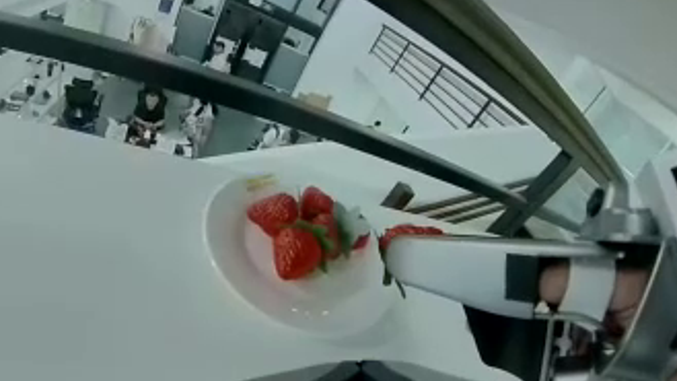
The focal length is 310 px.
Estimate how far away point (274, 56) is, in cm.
677.2
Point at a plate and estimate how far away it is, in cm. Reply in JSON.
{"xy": [346, 299], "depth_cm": 21.8}
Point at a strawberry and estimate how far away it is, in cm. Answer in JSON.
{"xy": [295, 248], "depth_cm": 19.3}
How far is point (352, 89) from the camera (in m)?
6.802
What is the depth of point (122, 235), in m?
0.162
